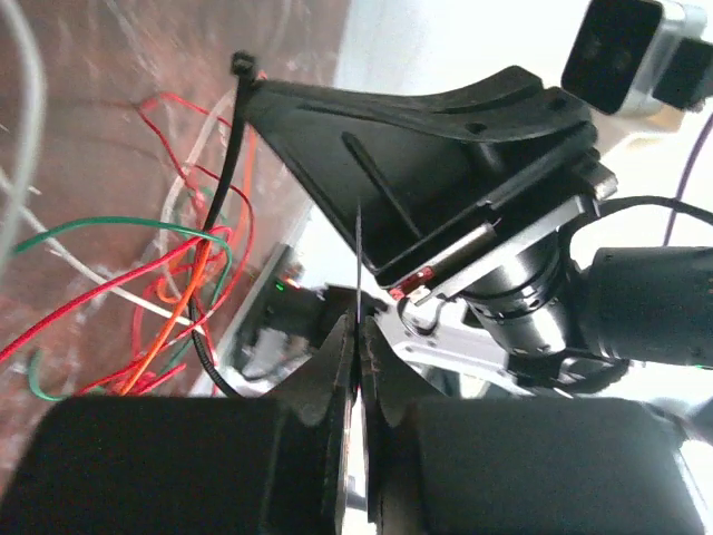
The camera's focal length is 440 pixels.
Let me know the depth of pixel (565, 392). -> 26.7 centimeters
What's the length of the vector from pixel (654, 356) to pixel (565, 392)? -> 7.9 centimeters
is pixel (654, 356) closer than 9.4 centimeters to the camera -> no
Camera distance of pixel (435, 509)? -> 2.9 centimeters
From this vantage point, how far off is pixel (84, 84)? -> 13.6 centimeters
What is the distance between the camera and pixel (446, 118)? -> 15.6 centimeters
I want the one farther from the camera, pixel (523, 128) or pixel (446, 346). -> pixel (446, 346)
